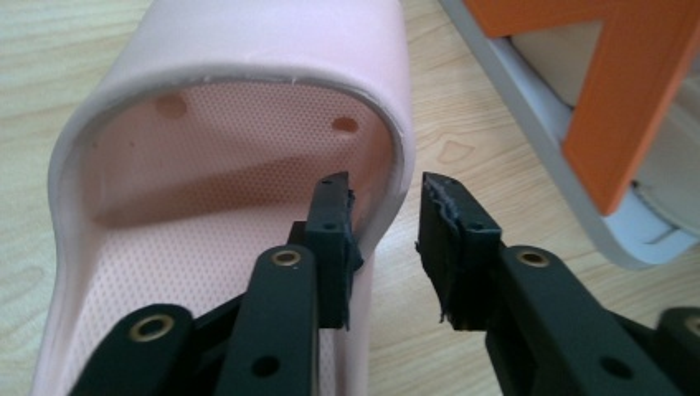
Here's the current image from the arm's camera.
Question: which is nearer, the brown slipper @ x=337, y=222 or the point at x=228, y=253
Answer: I don't see a brown slipper.

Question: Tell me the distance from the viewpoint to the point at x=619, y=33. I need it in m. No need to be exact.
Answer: 0.14 metres

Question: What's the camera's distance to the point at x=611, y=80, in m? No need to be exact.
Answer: 0.14 metres

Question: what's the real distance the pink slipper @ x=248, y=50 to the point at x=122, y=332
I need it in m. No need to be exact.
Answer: 0.06 metres

